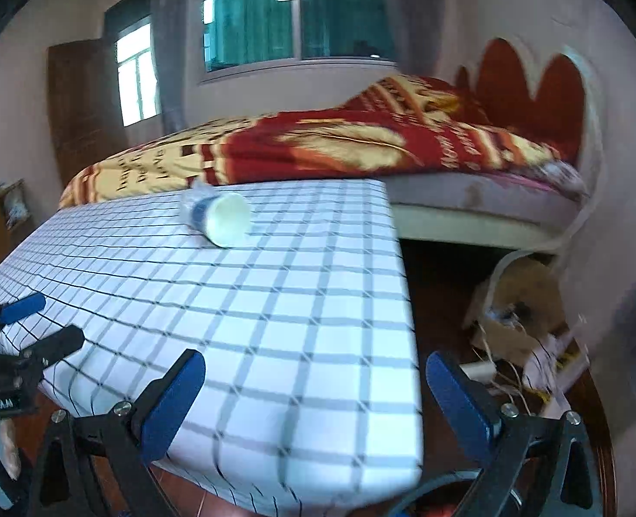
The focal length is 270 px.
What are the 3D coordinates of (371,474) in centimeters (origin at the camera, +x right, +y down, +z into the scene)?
(3.3, 12.8, 11.7)

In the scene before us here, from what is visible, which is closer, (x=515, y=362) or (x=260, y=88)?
(x=515, y=362)

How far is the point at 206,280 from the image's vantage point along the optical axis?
0.285 m

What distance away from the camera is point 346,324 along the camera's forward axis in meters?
0.218

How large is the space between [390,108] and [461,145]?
0.858 metres

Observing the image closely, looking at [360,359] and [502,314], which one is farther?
[502,314]

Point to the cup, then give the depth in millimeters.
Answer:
(223,223), 328 millimeters

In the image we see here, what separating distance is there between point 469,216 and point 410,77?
1.186m

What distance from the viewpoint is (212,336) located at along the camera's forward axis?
21.3 centimetres

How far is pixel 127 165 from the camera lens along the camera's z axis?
63.6 centimetres

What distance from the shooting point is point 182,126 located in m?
1.850

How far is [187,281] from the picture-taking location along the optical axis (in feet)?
0.932

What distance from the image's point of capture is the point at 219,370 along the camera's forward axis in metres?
0.183

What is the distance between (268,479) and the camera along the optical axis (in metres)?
0.122

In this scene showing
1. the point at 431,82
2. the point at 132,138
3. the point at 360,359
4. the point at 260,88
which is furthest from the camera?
the point at 132,138

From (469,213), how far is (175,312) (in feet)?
2.223

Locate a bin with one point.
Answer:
(433,509)

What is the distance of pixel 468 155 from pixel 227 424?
67.0 cm

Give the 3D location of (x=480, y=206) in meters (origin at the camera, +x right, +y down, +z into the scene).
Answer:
(0.420, -0.142, 0.587)
